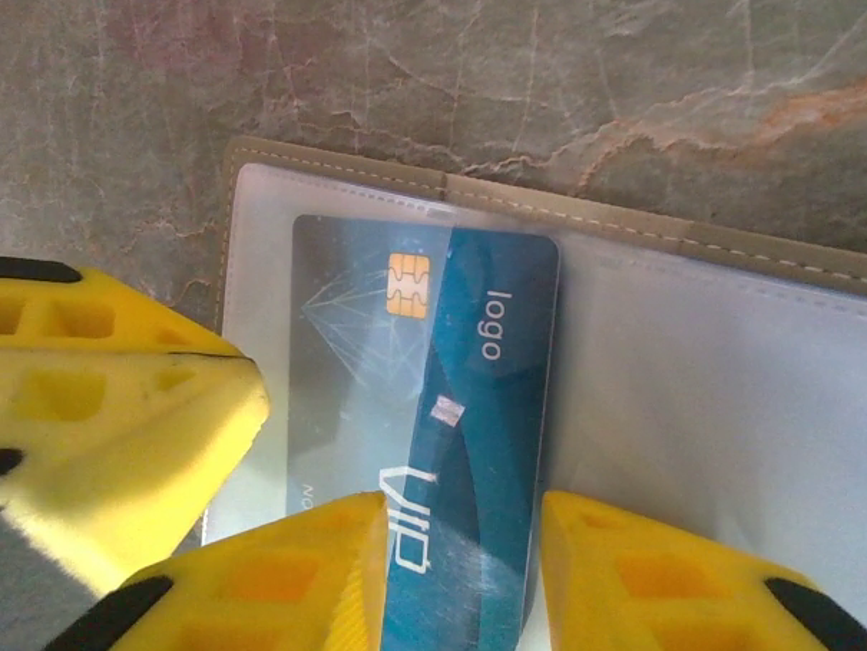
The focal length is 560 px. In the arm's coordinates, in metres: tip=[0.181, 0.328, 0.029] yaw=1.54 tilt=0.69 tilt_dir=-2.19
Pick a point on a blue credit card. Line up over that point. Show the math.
Blue credit card: pixel (422, 323)
Going straight down, the gripper lands at: (482, 508)
Offset right in the image ≈ -0.014 m
Offset up in the image ≈ 0.032 m
Image right, in the arm's axes = (cos(yaw), sin(yaw)) = (cos(1.54), sin(1.54)) = (0.031, 1.000)
Image up, in the arm's axes = (-sin(yaw), cos(yaw)) = (-1.000, 0.031)
Move = offset right × image right + offset up × image up = -0.014 × (0.031, 1.000) + 0.032 × (-1.000, 0.031) = (-0.032, -0.013) m
Target = tip + move = (0.181, 0.328) + (-0.032, -0.013) = (0.149, 0.315) m
Distance to move = √((-0.032)² + (-0.013)²) = 0.035 m
Lined up before the move (within 0.02 m)? 0.035 ≥ 0.02, so no
